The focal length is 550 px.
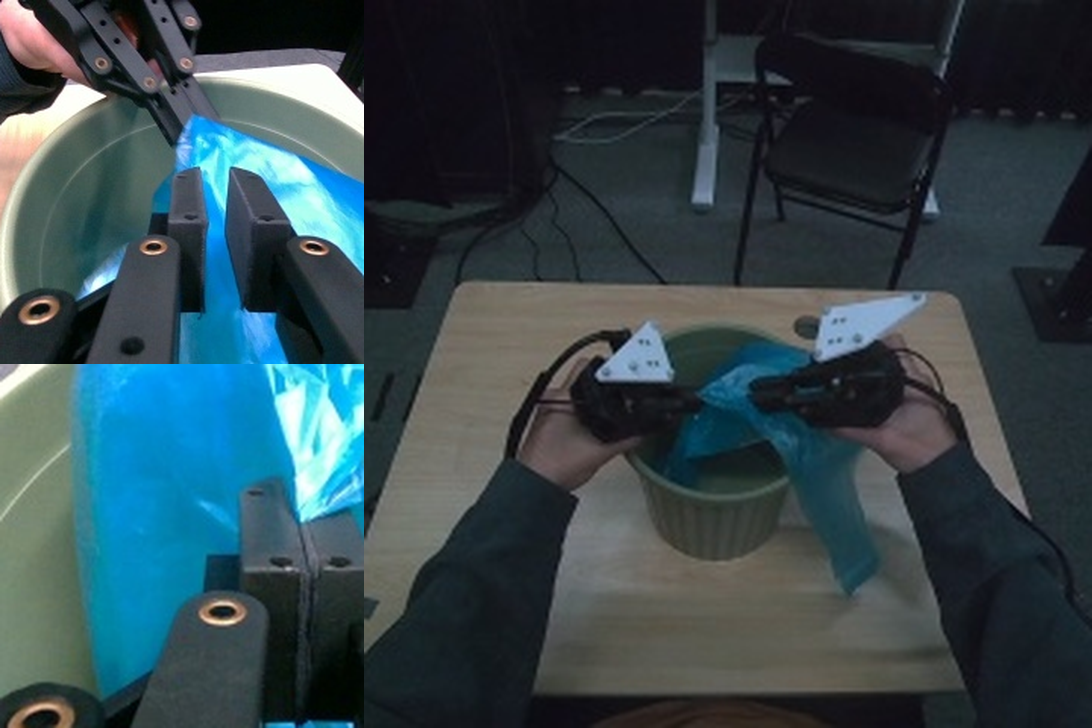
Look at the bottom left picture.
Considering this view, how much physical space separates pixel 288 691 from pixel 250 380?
0.201 feet

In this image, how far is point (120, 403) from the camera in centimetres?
12.1

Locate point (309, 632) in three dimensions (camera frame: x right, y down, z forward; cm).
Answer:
(1.9, 1.3, 8.3)

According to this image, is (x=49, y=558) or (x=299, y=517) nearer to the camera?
(x=299, y=517)

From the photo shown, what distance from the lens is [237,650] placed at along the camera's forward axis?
66 mm

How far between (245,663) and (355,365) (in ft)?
0.227

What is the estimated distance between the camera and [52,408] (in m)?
0.187

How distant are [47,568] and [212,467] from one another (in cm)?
10.1

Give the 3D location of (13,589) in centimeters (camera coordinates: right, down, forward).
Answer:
(-5.5, 1.4, 19.0)

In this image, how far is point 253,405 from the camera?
110 millimetres

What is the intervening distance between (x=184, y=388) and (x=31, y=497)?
0.092 meters

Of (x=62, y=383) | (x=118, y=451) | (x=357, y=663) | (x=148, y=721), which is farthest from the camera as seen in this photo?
(x=62, y=383)

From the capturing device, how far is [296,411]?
101 mm

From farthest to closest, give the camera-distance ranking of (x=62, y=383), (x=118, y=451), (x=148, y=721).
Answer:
(x=62, y=383)
(x=118, y=451)
(x=148, y=721)

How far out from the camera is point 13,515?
189 millimetres

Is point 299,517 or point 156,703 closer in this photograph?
point 156,703

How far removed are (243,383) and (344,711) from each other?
6.6cm

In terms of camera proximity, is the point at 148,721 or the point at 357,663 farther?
the point at 357,663

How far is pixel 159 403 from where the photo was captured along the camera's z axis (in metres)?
0.120

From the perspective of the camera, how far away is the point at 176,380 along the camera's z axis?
11.8 centimetres

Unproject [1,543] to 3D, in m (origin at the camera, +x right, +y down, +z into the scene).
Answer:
(-0.058, -0.001, 0.185)

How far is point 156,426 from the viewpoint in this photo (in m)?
0.122

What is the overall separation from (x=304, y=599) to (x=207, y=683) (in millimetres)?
27
